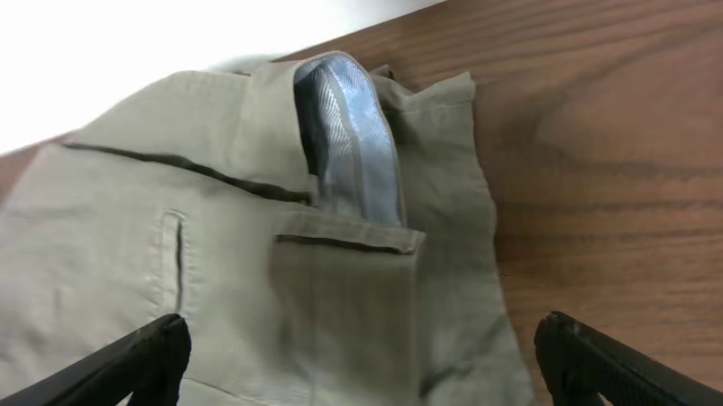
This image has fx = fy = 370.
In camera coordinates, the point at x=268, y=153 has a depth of 189 mm.
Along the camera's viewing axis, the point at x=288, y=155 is 186 mm out.
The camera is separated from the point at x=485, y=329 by 174 mm.
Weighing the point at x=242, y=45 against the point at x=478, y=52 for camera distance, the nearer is the point at x=478, y=52.
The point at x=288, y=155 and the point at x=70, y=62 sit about 207 mm from each other.
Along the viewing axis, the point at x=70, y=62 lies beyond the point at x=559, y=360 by 179 mm.
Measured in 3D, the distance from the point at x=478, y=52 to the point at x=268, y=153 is 135 mm.
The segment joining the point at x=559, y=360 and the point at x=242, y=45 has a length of 266 mm.
